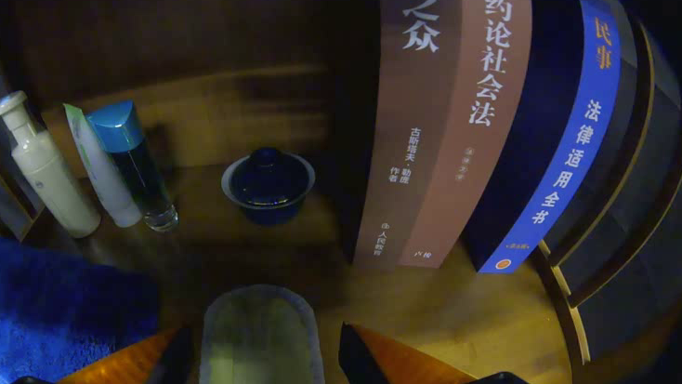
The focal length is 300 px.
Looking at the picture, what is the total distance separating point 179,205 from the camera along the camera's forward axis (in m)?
0.27

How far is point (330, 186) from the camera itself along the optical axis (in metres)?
0.30

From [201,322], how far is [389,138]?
7.09 inches

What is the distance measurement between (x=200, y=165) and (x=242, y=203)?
0.469 feet

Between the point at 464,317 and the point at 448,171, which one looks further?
the point at 464,317

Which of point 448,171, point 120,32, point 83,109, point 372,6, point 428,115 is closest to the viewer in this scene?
point 372,6

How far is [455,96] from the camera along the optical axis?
128 mm

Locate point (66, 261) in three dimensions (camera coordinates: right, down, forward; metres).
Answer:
(-0.177, 0.051, 0.134)

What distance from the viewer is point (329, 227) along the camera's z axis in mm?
258

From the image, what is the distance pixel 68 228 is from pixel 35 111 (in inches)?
7.10

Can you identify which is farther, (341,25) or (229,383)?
(341,25)

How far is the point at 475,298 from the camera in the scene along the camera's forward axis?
20.7 cm

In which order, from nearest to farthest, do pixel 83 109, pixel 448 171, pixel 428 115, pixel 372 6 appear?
pixel 372 6
pixel 428 115
pixel 448 171
pixel 83 109

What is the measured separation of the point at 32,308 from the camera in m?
0.10

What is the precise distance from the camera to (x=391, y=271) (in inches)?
8.84

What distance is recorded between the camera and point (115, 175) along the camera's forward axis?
0.671ft

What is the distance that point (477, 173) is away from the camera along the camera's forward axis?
161 millimetres

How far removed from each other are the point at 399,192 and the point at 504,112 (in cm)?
7.8

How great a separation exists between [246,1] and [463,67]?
0.20 meters

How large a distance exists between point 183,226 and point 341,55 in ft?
0.77

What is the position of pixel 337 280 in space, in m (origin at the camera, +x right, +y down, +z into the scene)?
(0.000, 0.074, 0.217)

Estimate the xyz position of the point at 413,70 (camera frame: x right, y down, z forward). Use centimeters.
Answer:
(3.4, -6.0, 12.0)
